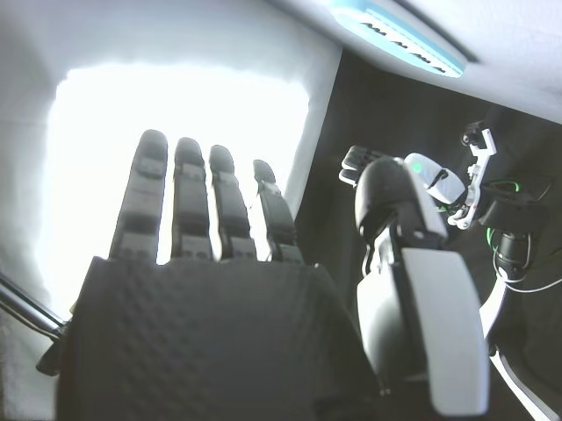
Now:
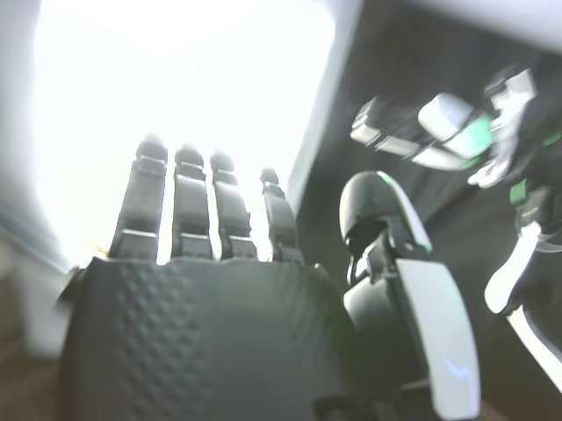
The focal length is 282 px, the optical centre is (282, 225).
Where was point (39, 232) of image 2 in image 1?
[28, 293]
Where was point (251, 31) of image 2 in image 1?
[234, 110]
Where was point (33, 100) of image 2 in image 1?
[36, 175]
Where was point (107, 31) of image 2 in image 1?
[106, 116]
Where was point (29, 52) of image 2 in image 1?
[37, 136]
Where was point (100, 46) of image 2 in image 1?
[99, 128]
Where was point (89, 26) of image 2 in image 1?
[91, 114]
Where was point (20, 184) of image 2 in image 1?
[15, 248]
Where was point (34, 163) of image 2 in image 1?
[31, 229]
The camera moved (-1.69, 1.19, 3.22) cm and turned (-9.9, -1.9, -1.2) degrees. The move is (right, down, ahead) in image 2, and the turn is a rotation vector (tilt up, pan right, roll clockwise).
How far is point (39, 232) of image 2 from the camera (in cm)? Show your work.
Match in image 1: (28, 293)
Lens distortion: too large to triangulate
Depth by eye ≈ 35.6 cm
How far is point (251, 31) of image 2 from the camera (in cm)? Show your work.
Match in image 1: (234, 110)
Lens distortion: too large to triangulate
Depth by eye ≈ 42.1 cm
